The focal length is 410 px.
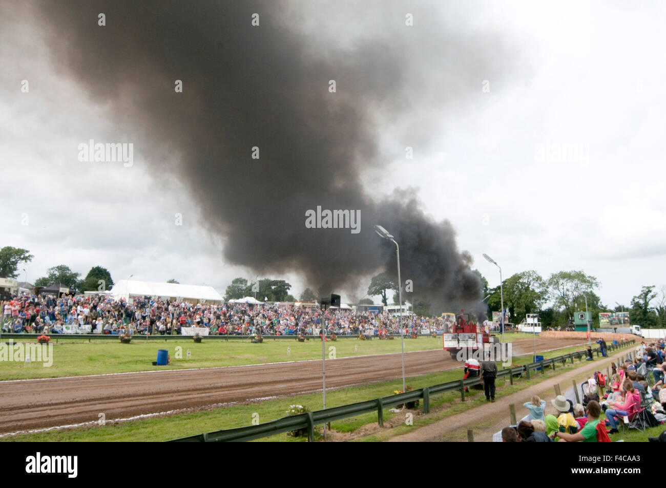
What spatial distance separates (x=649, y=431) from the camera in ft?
27.2

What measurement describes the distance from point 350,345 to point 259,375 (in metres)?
17.7

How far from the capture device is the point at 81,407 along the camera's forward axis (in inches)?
444

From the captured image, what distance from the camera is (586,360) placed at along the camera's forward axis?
2978cm

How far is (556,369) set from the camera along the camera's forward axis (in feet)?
77.9

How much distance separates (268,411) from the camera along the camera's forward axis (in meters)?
11.6

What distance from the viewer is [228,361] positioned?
71.7 ft

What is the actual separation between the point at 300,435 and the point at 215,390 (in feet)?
21.3

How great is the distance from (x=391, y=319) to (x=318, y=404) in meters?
38.8

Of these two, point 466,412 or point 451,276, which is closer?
point 466,412

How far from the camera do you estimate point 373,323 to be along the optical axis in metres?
45.7

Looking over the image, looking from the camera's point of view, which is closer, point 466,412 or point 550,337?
point 466,412

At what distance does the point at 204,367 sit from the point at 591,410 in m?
16.9

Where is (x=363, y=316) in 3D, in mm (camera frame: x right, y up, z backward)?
(3592, -8370, -47219)

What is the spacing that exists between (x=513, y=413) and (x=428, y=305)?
53.9 meters

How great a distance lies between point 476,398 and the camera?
14.6 m

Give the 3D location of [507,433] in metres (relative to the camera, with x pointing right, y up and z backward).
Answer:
(2.43, -2.63, -5.65)

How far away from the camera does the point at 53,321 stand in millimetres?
22719

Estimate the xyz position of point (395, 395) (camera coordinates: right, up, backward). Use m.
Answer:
(1.71, -4.15, -11.19)

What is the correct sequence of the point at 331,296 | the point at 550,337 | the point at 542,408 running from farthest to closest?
the point at 550,337
the point at 331,296
the point at 542,408

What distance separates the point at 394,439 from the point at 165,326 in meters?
22.3
